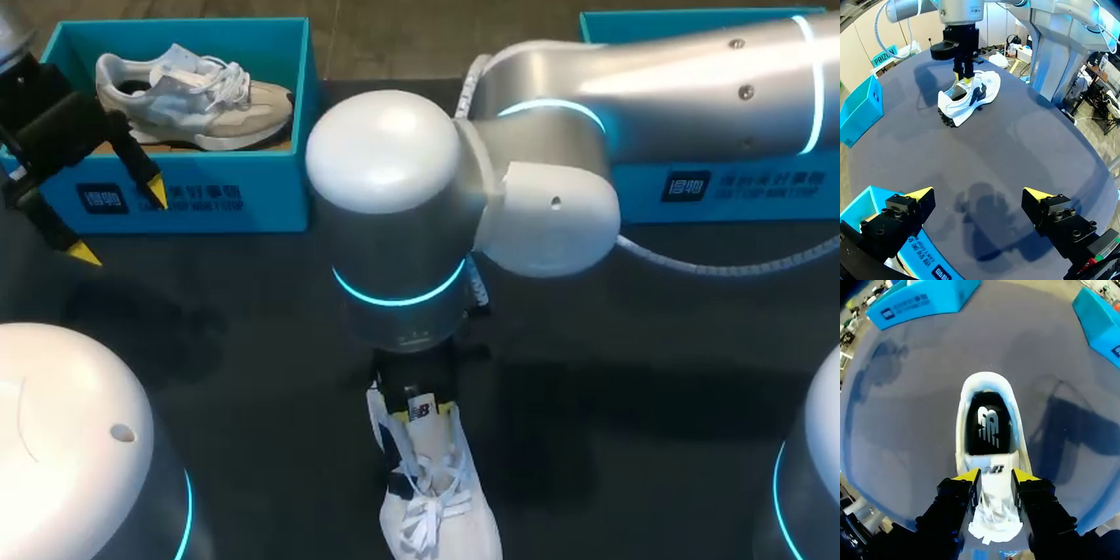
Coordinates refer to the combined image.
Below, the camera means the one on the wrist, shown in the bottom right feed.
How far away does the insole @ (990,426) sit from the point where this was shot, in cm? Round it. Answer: roughly 17 cm
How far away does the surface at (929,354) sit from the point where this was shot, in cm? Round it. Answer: roughly 24 cm
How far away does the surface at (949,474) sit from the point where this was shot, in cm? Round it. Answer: roughly 21 cm
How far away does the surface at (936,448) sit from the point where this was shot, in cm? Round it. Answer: roughly 22 cm
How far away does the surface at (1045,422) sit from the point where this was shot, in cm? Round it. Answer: roughly 21 cm
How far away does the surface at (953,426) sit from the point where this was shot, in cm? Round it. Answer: roughly 22 cm
